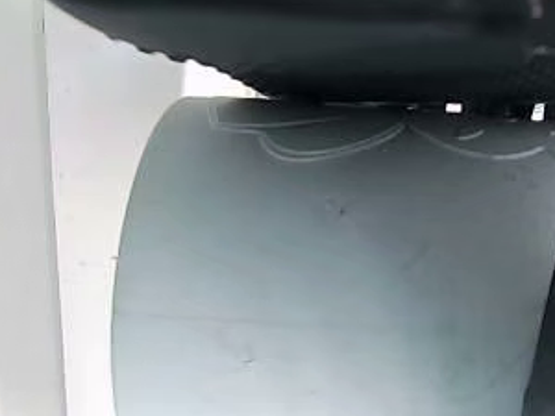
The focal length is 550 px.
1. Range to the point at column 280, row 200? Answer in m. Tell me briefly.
Depth: 0.081 metres.
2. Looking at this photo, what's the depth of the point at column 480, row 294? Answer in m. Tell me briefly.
0.070 metres, roughly.
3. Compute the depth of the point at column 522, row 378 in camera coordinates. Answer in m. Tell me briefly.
Around 0.067 metres.
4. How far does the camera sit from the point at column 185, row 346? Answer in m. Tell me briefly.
It's 0.080 metres away.
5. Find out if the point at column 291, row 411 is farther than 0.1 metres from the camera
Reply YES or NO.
NO
